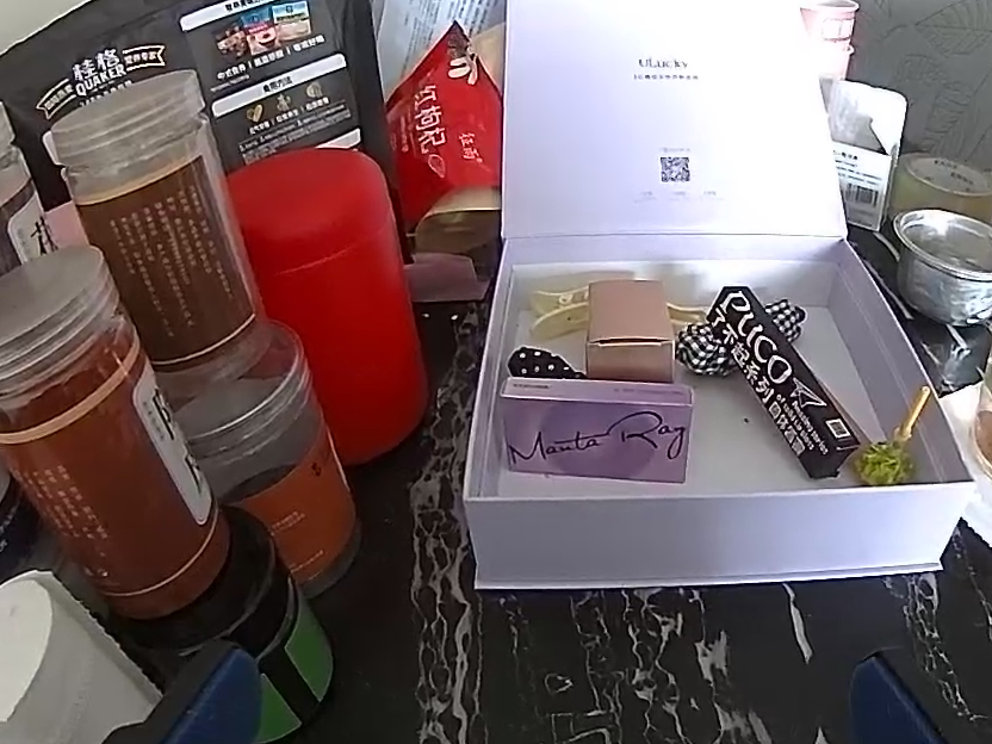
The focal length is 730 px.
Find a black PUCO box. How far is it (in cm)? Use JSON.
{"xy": [786, 383], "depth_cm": 35.9}
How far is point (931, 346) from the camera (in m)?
0.438
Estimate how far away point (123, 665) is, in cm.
20.6
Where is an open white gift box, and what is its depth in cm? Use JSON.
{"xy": [708, 550], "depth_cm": 30.3}
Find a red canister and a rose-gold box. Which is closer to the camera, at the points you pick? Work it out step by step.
Red canister: at (327, 299), depth ~ 31.7 cm
Rose-gold box: at (631, 332), depth ~ 36.1 cm
Compare the depths: 31.7 < 36.1
Closer: red canister
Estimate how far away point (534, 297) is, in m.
0.461
